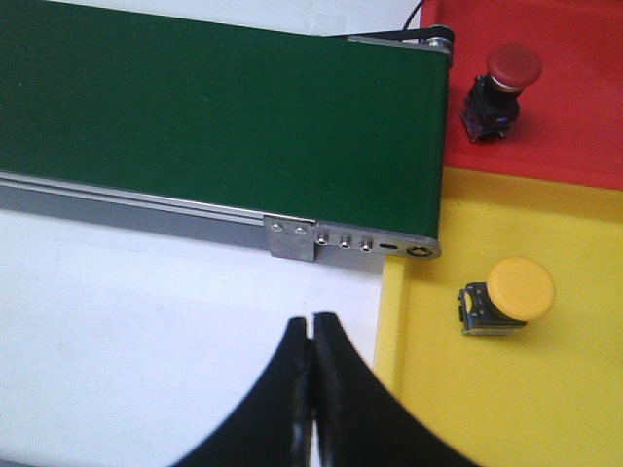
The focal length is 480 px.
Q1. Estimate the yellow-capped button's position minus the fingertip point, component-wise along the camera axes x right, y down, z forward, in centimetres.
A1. [11.8, 0.5, 15.8]

